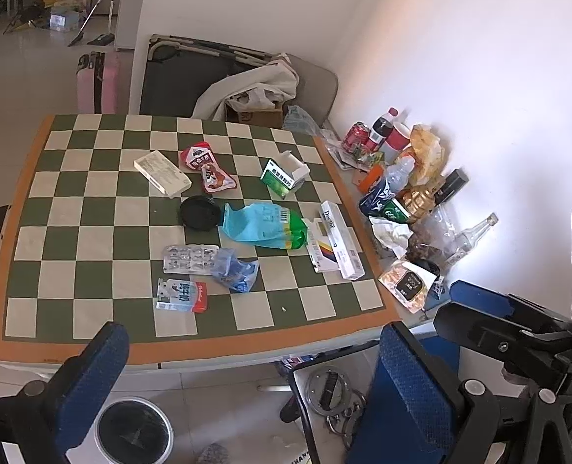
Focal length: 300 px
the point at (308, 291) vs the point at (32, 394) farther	The point at (308, 291)
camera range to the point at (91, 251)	48 cm
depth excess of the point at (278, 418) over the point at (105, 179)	51 cm
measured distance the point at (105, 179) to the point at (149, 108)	96 cm
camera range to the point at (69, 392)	6 cm
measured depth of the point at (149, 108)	134 cm
